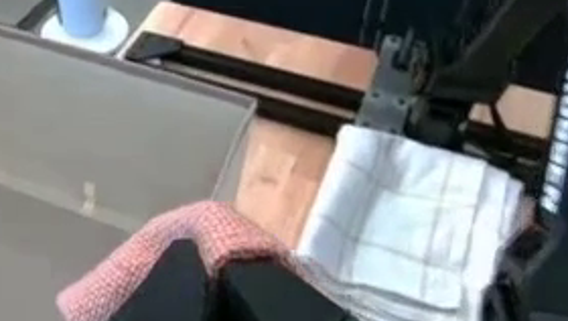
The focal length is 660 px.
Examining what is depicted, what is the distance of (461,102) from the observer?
2.455ft

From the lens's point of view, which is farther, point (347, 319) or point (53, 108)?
point (53, 108)

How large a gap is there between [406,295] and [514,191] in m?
0.187

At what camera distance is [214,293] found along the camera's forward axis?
0.088 metres

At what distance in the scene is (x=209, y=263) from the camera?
93 millimetres

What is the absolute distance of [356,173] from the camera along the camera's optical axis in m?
0.712

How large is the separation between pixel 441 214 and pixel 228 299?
0.647 metres

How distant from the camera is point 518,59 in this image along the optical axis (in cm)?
61.6

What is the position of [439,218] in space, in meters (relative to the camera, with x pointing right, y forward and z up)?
(0.152, 0.710, -0.058)

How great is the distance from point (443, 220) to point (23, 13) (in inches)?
86.29

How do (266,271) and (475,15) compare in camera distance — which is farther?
(475,15)

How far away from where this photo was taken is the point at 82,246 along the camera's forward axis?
0.624 meters

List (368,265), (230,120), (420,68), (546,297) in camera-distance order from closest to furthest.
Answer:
(546,297), (230,120), (368,265), (420,68)

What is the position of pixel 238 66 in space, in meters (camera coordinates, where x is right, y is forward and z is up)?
(-0.063, 0.867, 0.124)

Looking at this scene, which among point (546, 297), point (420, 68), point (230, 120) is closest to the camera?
point (546, 297)

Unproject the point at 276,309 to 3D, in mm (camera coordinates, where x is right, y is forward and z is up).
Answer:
(-1, 78, -17)

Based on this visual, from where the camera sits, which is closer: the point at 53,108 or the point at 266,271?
the point at 266,271

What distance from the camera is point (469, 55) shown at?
0.641 metres

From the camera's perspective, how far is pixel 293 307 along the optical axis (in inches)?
3.10

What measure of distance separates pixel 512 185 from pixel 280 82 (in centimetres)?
29.2

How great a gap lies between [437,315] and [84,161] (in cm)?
35.2

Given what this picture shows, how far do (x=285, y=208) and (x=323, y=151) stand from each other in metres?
0.102

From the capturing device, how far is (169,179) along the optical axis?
0.590m
